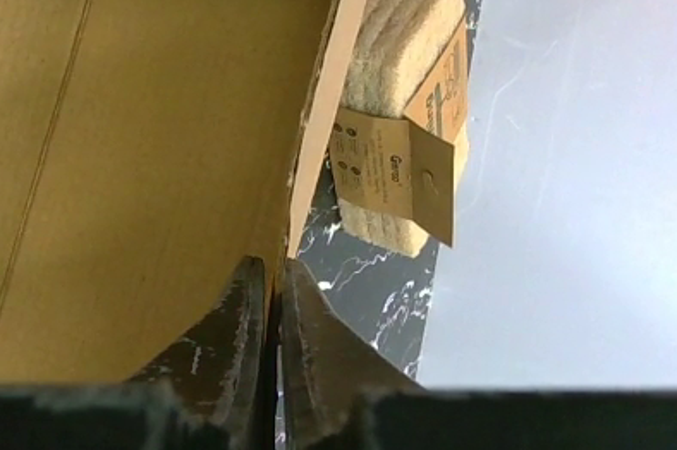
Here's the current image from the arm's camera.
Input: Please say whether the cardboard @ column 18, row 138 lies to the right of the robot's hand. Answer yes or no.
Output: No.
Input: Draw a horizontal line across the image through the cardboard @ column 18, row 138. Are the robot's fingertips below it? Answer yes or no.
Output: Yes.
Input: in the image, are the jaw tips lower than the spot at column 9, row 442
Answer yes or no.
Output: No.
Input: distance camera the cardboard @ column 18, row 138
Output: 184 mm.
